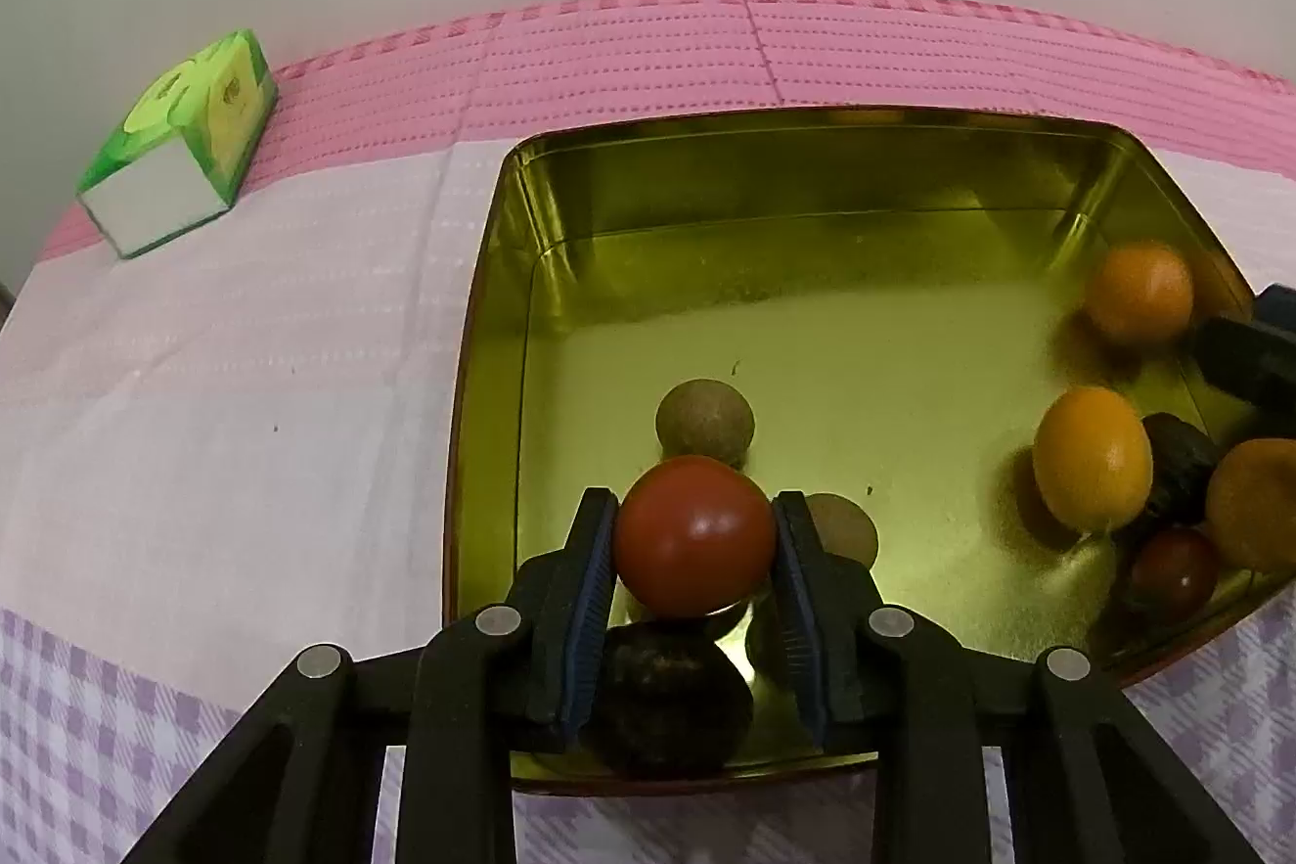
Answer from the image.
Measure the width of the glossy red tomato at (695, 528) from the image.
0.030 metres
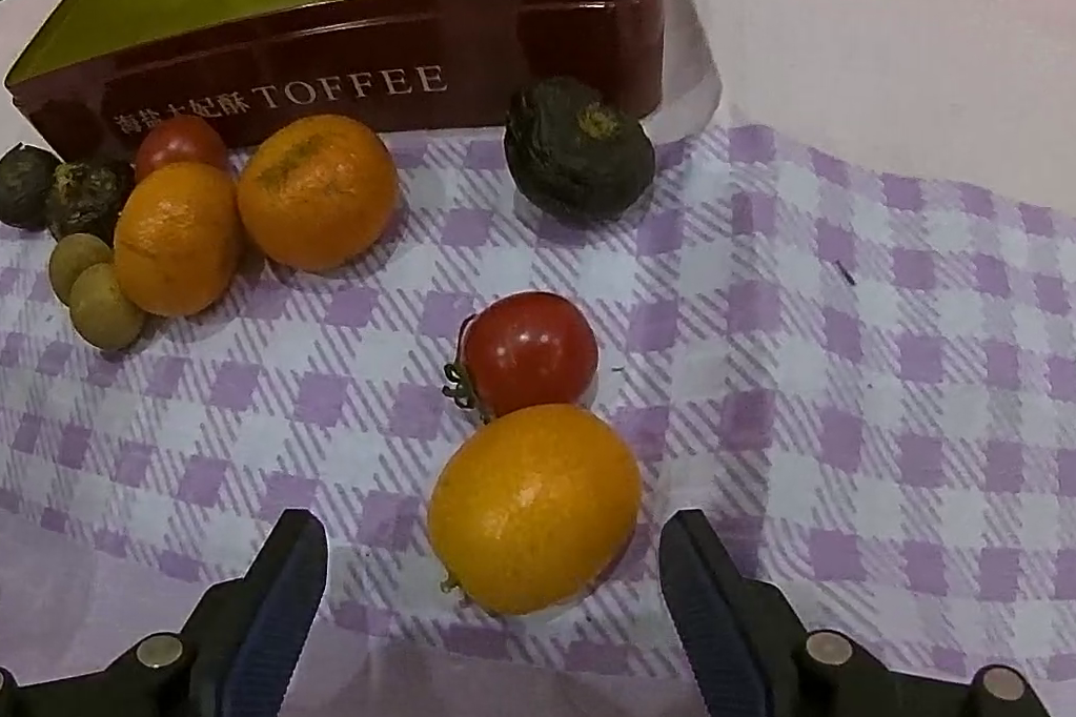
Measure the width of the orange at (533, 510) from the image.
0.039 metres
